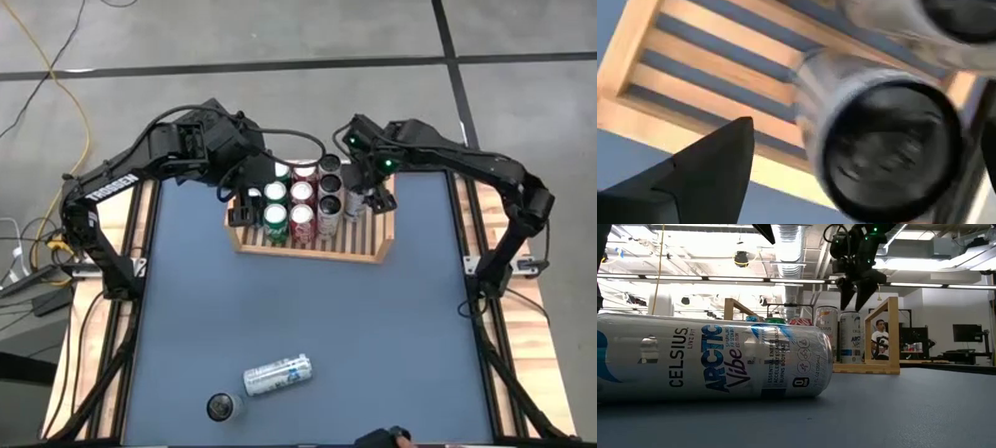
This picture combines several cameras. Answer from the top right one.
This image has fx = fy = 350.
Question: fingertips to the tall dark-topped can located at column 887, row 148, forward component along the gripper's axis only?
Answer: 0.6 centimeters

